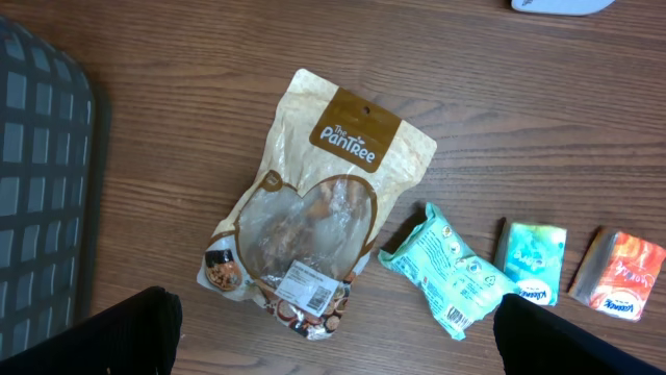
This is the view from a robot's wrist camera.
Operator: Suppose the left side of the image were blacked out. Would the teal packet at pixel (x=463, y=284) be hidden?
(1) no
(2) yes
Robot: 1
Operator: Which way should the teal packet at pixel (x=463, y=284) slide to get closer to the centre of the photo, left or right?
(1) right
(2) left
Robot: 2
